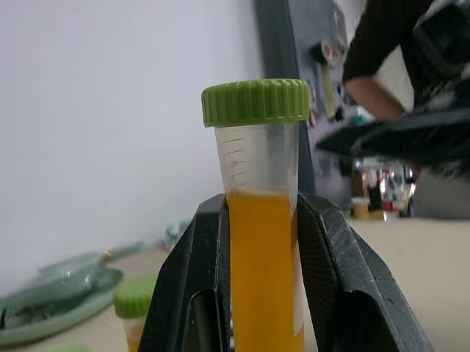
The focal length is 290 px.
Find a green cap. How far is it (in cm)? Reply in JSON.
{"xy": [260, 102], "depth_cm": 7.6}
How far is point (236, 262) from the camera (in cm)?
9.4
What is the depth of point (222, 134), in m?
0.087
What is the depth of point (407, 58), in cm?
70.7
